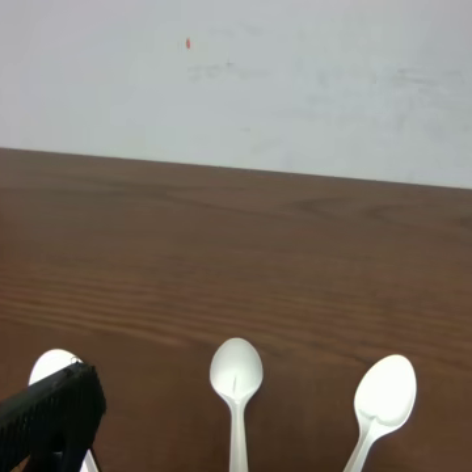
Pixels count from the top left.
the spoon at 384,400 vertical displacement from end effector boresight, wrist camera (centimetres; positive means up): -15
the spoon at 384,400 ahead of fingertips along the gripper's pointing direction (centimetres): 13
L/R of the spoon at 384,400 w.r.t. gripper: right
